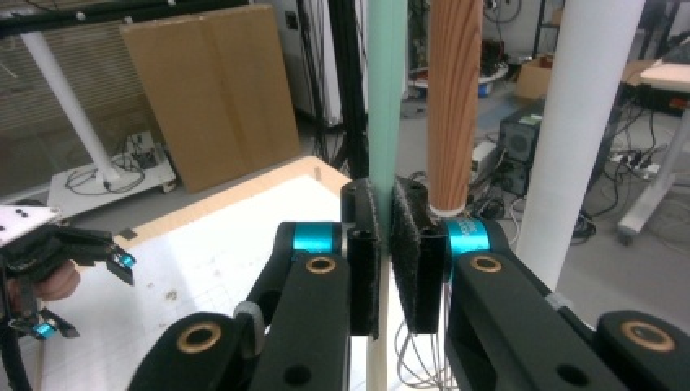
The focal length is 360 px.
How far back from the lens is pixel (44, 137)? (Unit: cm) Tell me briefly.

The range from the camera to pixel (44, 137) is 216.3 cm.

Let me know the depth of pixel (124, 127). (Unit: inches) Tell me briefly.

The distance from the camera to pixel (124, 127) is 90.9 in.

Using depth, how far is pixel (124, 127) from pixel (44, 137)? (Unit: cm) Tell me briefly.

Pixel (124, 127) and pixel (44, 137) sit about 43.6 cm from each other.

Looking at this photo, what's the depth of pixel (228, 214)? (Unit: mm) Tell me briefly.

The camera is separated from pixel (228, 214) by 708 mm.

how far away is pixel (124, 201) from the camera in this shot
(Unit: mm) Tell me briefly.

Pixel (124, 201) appears at a camera distance of 2022 mm.

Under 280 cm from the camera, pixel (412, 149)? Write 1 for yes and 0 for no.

1

